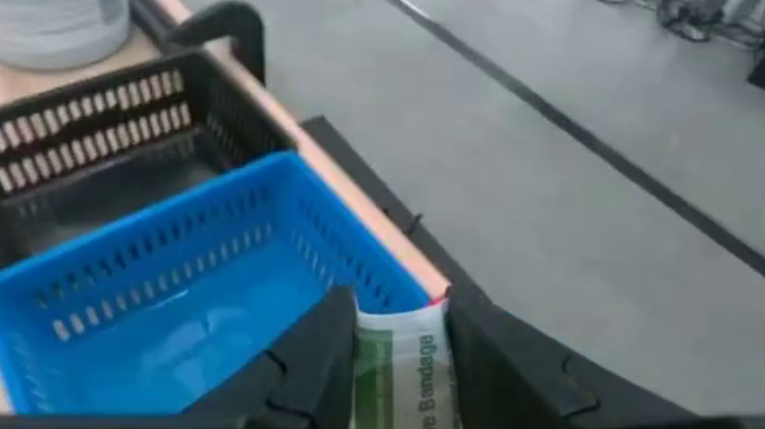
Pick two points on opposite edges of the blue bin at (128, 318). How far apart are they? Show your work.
Actual size ≈ 15.4 cm
Edges: (3, 378), (360, 225)
Size in pixels = √((360 − 3)² + (378 − 225)²) = 388 px
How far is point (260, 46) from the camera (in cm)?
42.3
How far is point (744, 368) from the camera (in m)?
1.297
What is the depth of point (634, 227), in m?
1.574
